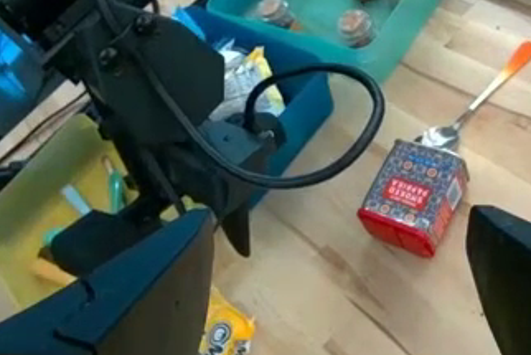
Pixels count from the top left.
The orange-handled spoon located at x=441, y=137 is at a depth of 0.502 meters.
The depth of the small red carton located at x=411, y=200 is 0.441 meters.
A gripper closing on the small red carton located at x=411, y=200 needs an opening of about 0.068 meters.
